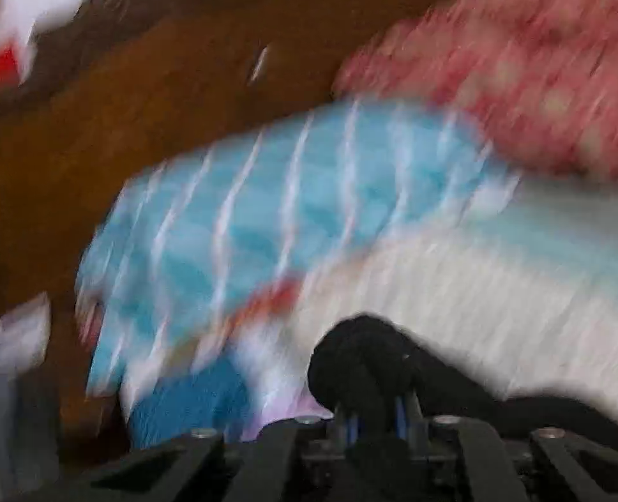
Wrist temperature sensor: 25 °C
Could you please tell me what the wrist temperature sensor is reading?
The wrist temperature sensor is reading 25 °C.
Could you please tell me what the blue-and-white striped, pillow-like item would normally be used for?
Resting one's head on
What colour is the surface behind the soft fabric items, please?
Dark brown
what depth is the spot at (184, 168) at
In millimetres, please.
818 millimeters
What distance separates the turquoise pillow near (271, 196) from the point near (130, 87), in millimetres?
424 millimeters
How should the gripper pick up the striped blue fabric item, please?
Please pinch a good fold of the fabric gently and lift it slowly so that it doesn't snag or slip.
